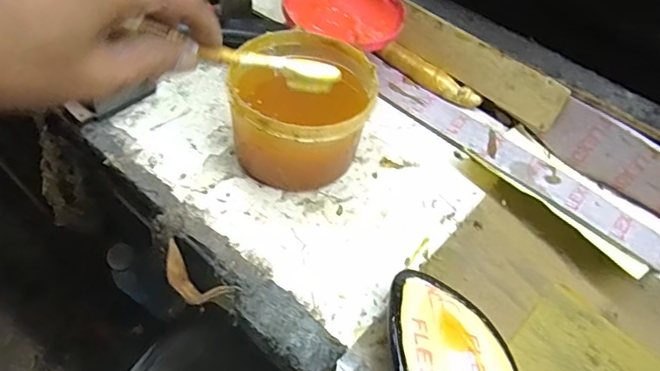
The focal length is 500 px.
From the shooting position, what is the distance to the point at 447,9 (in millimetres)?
506

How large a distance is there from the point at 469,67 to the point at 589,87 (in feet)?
0.35

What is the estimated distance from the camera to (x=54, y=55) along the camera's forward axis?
0.691 feet

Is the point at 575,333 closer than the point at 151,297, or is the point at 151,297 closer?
the point at 575,333

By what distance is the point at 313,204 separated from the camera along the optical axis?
0.43 metres

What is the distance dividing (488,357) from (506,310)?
0.06 metres

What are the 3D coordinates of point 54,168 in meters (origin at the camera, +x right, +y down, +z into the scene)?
(-0.302, -0.019, 0.540)

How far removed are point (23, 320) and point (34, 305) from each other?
35 millimetres

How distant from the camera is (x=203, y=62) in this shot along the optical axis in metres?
0.53

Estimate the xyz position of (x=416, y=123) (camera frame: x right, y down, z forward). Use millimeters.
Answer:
(86, -62, 503)

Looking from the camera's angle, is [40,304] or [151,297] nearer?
[151,297]

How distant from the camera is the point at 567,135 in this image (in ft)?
1.56

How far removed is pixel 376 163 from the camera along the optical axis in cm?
46.7

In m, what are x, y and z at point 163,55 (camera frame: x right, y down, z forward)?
(-0.091, -0.071, 0.269)

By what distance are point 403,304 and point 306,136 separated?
0.452ft

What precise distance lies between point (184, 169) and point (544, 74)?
0.33 metres

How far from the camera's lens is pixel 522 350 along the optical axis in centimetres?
36.7

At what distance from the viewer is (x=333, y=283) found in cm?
38.9

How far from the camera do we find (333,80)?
0.33m

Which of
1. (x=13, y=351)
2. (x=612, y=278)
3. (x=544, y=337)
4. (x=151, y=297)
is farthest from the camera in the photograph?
(x=13, y=351)

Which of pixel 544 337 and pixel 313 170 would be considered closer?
pixel 544 337

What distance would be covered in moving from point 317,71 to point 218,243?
16.0cm

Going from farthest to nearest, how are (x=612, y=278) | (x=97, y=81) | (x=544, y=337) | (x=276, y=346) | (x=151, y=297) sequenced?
1. (x=151, y=297)
2. (x=612, y=278)
3. (x=544, y=337)
4. (x=276, y=346)
5. (x=97, y=81)
